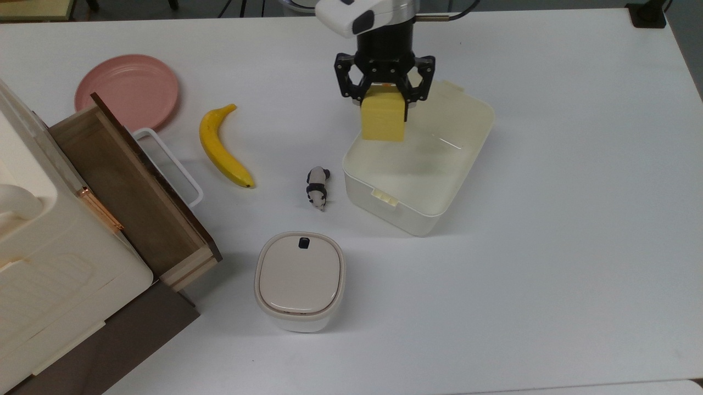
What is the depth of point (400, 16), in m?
0.588
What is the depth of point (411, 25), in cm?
62.4
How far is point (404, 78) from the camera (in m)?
0.703
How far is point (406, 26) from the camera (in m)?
0.613
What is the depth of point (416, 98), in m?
0.705
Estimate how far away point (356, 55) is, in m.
0.671
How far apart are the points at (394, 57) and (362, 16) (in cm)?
8.9
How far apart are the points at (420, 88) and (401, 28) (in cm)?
10.6
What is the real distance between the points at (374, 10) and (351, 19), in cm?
3.2
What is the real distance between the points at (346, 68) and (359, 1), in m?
0.132
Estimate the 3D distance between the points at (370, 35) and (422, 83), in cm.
11.1
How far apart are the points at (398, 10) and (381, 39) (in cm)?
4.4
